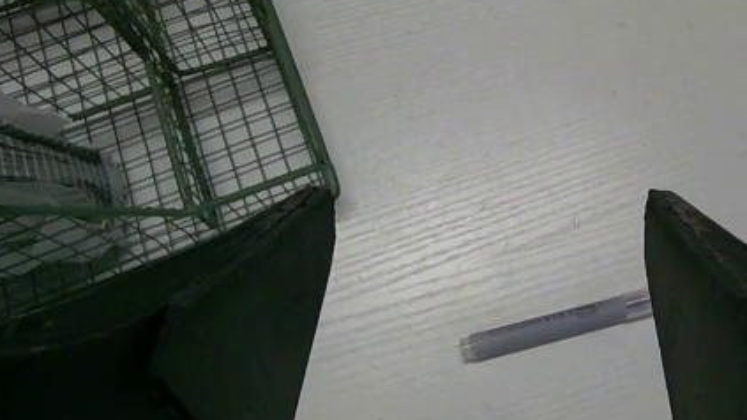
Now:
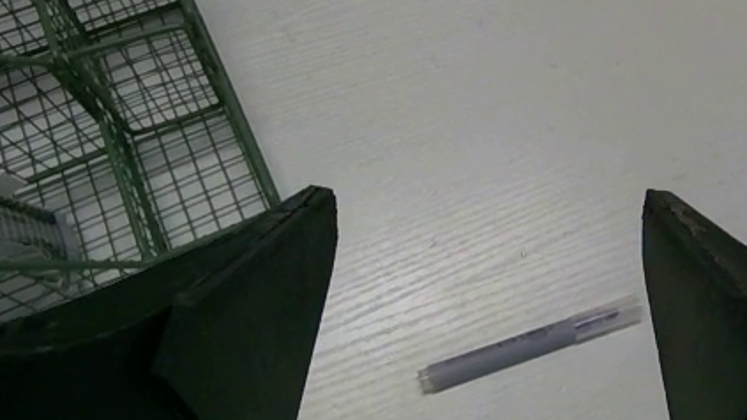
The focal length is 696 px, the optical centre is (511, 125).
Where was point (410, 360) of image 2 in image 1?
[453, 327]
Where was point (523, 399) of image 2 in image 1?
[567, 376]
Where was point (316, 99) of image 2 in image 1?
[368, 47]
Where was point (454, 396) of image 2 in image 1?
[497, 366]
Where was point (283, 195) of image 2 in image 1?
[330, 146]
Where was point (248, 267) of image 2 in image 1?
on the gripper
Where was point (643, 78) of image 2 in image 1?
[717, 43]
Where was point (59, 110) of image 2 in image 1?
[104, 47]
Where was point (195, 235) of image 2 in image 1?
[239, 183]
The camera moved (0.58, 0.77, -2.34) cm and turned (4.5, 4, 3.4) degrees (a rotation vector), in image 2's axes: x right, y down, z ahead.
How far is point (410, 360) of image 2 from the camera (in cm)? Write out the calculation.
Same point in image 1: (453, 327)
Lens distortion: small
With the camera's turn undone = (453, 327) rotated by (-4.5, -4, -3.4) degrees = (416, 394)
Disparity in y = 394 - 360 = 34 px
Pixels from centre = 394 - 125 = 269 px
Depth = (focal length * move down - pixels from centre * move ahead) / disparity = (696 * 0.77 - 269 * (-2.34)) / 34 = (535.92 - (-629.46)) / 34 = 1165.38 / 34 = 34.3 cm
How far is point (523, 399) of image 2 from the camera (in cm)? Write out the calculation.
Same point in image 1: (567, 376)
Lens distortion: small
With the camera's turn undone = (567, 376) rotated by (-4.5, -4, -3.4) degrees = (536, 436)
Disparity in y = 436 - 399 = 37 px
Pixels from centre = 436 - 125 = 311 px
Depth = (focal length * move down - pixels from centre * move ahead) / disparity = (696 * 0.77 - 311 * (-2.34)) / 37 = (535.92 - (-727.74)) / 37 = 1263.66 / 37 = 34.2 cm
